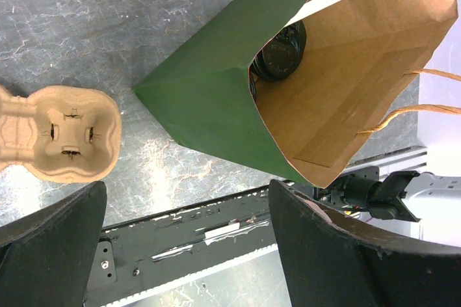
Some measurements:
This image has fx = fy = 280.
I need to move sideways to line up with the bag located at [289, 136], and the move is 4.0 in to the right.
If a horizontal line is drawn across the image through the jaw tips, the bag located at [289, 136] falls above it.
